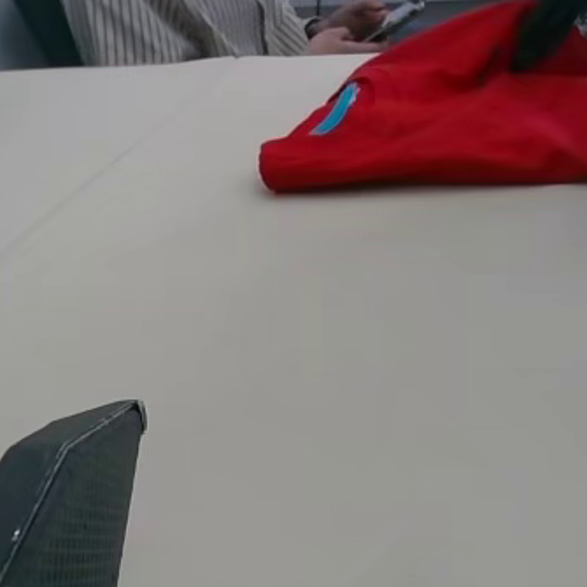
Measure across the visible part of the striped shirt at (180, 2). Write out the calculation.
True size: about 29.2 cm
Opposite edges: (63, 2), (288, 2)
Apparent size = 288 - 63 = 225 px
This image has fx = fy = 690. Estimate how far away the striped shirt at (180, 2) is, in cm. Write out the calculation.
Depth = focal length * true size / apparent size = 690 * 29.2 / 225 = 89.5 cm
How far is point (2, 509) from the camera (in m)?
0.07
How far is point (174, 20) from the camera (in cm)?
90.8
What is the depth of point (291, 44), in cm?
93.2
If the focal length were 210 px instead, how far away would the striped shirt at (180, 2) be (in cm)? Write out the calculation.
Depth = focal length * true size / apparent size = 210 * 29.2 / 225 = 27.3 cm
